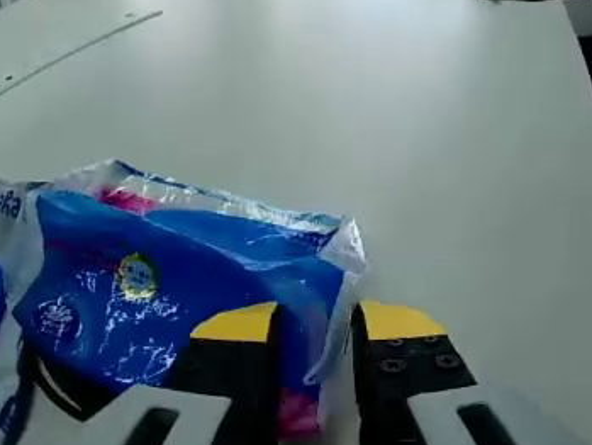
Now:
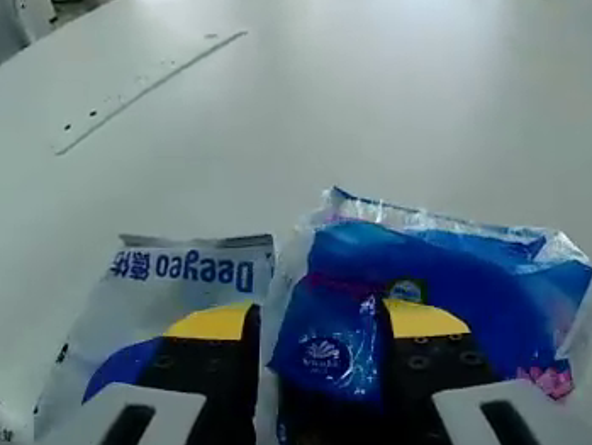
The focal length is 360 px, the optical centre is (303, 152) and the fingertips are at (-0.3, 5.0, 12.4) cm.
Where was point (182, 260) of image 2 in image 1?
[3, 198]
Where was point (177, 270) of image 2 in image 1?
out of view
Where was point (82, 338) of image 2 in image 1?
out of view
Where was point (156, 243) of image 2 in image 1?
out of view
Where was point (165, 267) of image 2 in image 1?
out of view
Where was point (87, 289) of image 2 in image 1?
out of view
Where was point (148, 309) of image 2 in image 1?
out of view
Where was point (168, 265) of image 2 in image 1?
out of view
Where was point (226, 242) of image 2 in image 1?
[30, 184]
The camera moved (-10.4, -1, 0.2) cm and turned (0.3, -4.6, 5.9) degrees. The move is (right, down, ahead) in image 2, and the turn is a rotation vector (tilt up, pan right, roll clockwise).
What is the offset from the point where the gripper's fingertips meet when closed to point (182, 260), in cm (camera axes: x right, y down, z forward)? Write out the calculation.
Same point in image 1: (3, 198)
Lens distortion: too large to triangulate
Depth ≈ 17.6 cm
Right of the camera ≈ -6.4 cm
Down from the camera ≈ 5.7 cm
From the fingertips = (right, down, depth) - fingertips = (-6.4, 5.7, 17.6) - (-0.3, 5.0, 12.4) = (-6.1, 0.7, 5.2) cm
Between the fingers? no
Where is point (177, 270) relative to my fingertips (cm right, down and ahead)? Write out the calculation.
Same point in image 1: out of view, so can't triangulate
Depth ≈ 17.4 cm
Right of the camera ≈ -6.7 cm
Down from the camera ≈ 6.2 cm
From the fingertips = (right, down, depth) - fingertips = (-6.7, 6.2, 17.4) - (-0.3, 5.0, 12.4) = (-6.4, 1.2, 5.0) cm
Between the fingers? no
